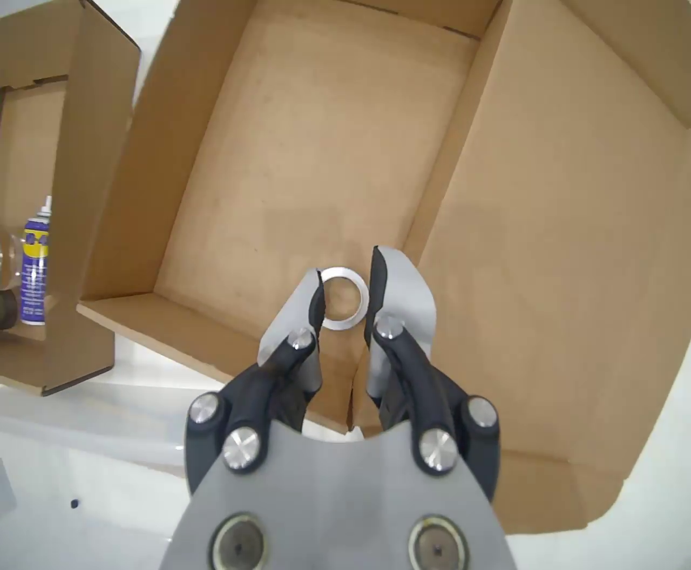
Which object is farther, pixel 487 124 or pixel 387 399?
pixel 487 124

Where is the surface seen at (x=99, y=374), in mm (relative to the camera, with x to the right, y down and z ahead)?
(-246, 101, 244)

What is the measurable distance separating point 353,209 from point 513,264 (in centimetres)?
12.3

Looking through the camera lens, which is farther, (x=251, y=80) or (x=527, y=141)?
(x=251, y=80)

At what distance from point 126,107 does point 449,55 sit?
0.295 m

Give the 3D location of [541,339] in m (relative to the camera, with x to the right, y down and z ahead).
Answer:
(0.136, 0.045, 0.174)

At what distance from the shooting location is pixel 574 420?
195 millimetres

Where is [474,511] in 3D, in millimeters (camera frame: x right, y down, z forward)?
(26, 46, 48)

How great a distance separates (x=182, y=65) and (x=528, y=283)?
29.2 cm

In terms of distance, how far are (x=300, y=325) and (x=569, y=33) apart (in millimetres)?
246

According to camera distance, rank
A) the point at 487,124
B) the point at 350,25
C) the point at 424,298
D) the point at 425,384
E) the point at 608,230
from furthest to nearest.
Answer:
the point at 350,25
the point at 608,230
the point at 487,124
the point at 424,298
the point at 425,384

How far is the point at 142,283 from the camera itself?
220 mm

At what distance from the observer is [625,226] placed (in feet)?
0.584

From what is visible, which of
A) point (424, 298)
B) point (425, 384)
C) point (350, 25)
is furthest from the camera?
point (350, 25)

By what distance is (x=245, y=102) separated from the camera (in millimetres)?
222

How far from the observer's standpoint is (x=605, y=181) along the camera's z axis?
0.168 m

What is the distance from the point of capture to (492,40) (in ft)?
0.533

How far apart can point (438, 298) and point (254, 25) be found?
0.283 m

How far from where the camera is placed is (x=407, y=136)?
21.1cm

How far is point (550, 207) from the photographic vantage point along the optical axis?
16.1cm

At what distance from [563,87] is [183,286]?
1.067 feet

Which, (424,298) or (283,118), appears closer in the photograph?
(424,298)

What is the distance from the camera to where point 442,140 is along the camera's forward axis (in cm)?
20.8
